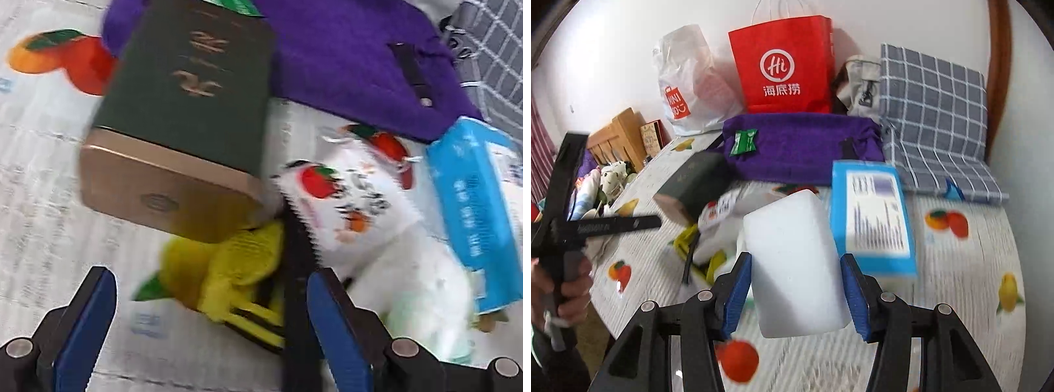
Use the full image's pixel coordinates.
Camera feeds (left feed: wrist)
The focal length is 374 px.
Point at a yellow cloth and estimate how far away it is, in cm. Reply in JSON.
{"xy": [224, 267], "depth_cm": 17.7}
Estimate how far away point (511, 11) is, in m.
0.322
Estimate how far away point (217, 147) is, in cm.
15.6
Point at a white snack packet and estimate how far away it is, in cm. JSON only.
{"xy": [346, 199], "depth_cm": 18.5}
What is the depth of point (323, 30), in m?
0.334
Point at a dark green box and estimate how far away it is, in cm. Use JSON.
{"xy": [188, 103], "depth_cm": 16.2}
